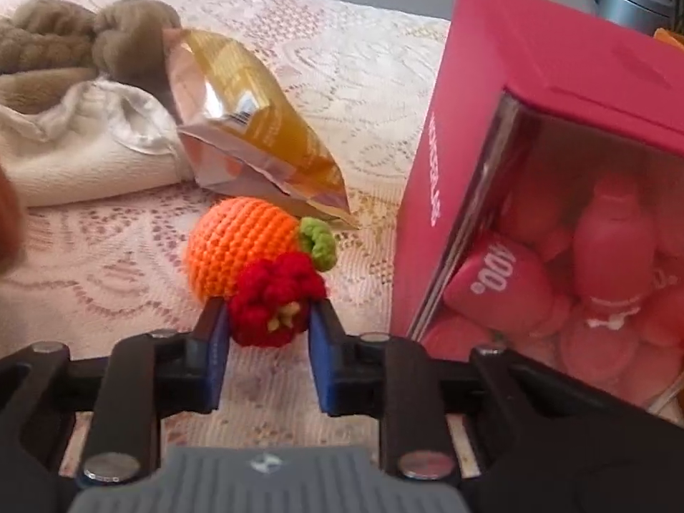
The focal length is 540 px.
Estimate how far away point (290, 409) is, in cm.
15.9
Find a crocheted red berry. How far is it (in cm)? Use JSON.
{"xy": [275, 300], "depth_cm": 12.7}
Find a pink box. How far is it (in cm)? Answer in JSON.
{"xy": [551, 102], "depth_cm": 10.2}
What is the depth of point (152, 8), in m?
0.260
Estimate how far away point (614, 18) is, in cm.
130.1
